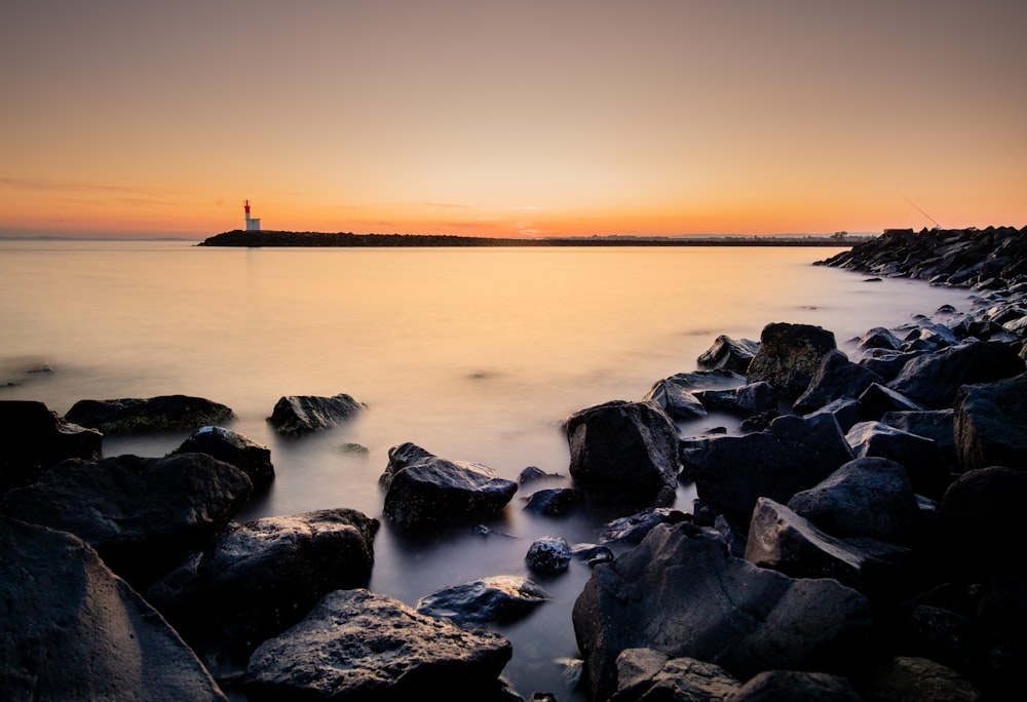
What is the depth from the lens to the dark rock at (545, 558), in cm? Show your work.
Edges: (524, 557), (572, 557)
Physical size across the line of sight ≈ 27.0 cm
Apparent size = 572 − 524 = 48 px
Focal length ≈ 610 px
Distance from the camera = focal length × physical size ÷ apparent size = 610 × 27.0 ÷ 48 = 343.1 cm
